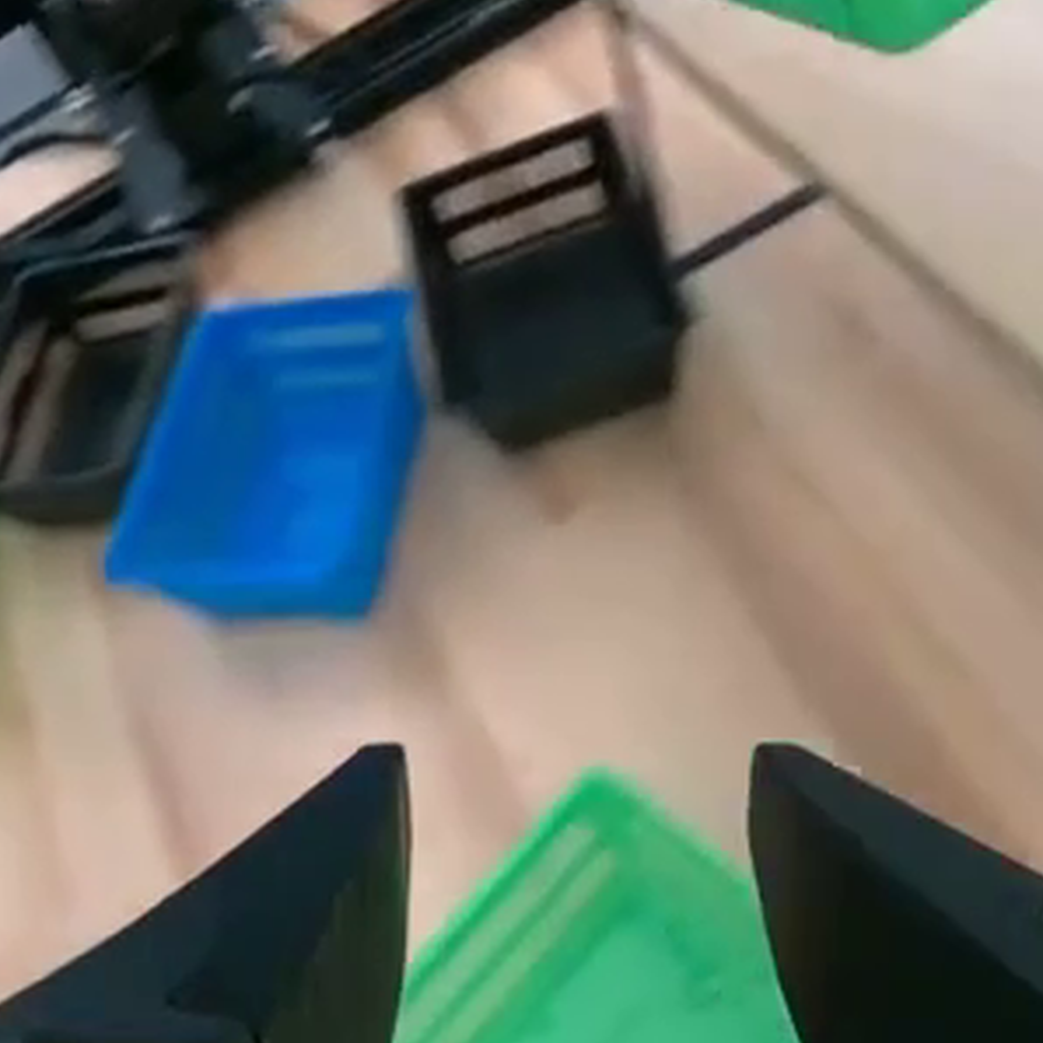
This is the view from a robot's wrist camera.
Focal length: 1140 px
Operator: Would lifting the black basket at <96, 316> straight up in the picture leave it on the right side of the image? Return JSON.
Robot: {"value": "no"}
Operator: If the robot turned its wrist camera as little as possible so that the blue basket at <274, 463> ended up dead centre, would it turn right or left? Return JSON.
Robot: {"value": "left"}
